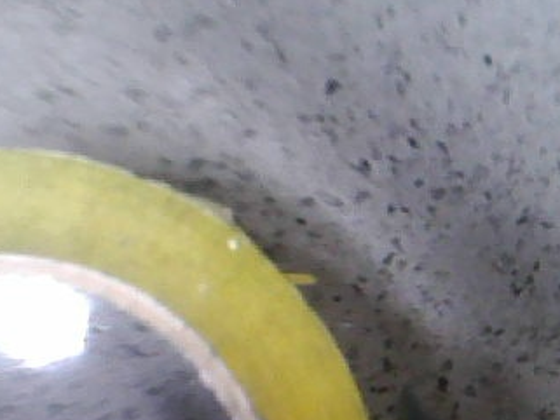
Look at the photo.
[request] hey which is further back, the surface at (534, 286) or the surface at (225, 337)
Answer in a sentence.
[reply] Given the surface at (534, 286) and the surface at (225, 337), the farther one from the lens is the surface at (534, 286).
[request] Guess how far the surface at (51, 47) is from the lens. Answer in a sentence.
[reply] The distance from the camera to the surface at (51, 47) is 16.2 cm.
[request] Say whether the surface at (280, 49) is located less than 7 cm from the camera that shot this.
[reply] No.
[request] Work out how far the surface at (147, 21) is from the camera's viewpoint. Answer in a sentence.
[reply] From where the picture was taken, the surface at (147, 21) is about 16.3 cm away.
